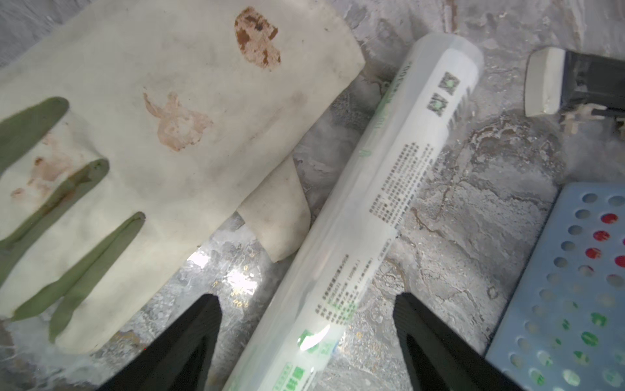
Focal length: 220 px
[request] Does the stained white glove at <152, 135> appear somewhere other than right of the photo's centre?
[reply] Yes.
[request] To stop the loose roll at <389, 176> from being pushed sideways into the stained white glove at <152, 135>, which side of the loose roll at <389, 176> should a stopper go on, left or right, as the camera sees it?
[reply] Left.
